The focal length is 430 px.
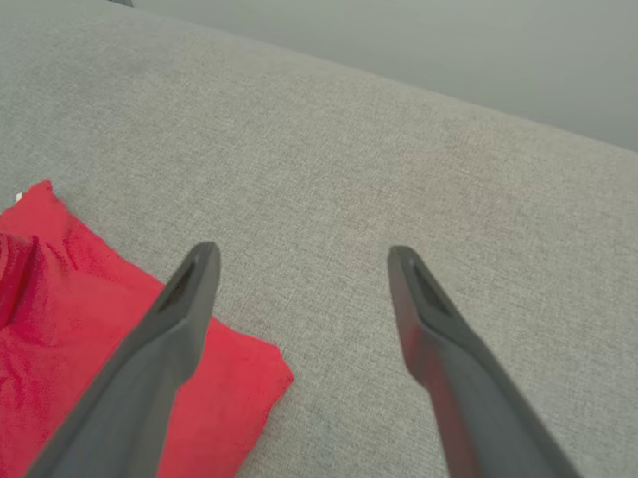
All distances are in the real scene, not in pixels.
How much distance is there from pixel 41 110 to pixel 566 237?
1.329 feet

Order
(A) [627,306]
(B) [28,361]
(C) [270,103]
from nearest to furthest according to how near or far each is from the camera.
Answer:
(B) [28,361]
(A) [627,306]
(C) [270,103]

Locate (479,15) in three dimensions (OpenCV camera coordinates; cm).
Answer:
(16.7, -23.3, 44.0)

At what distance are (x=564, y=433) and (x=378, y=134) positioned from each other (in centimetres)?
22.0

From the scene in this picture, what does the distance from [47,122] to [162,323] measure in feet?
1.063

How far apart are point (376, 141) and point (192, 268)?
0.252 meters

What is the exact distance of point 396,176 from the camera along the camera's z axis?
0.998 ft

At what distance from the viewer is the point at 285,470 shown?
21.0cm

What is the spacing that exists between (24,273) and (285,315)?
145mm

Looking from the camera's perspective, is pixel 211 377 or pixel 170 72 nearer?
pixel 211 377

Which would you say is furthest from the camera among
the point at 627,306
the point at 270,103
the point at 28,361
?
the point at 270,103

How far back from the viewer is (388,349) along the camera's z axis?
0.240m

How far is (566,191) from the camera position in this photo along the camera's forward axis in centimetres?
30.8

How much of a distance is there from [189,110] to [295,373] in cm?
22.2

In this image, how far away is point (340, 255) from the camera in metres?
0.267

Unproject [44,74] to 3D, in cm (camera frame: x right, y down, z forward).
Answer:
(-24.4, -14.6, 35.1)

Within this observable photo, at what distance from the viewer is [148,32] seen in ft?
1.264

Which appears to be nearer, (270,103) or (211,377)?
(211,377)

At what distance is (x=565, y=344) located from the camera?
0.812 feet

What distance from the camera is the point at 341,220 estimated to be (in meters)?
0.280

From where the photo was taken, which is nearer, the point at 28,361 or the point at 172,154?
the point at 28,361

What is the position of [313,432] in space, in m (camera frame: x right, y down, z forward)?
(-0.003, 0.097, 0.218)

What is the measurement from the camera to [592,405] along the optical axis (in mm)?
232
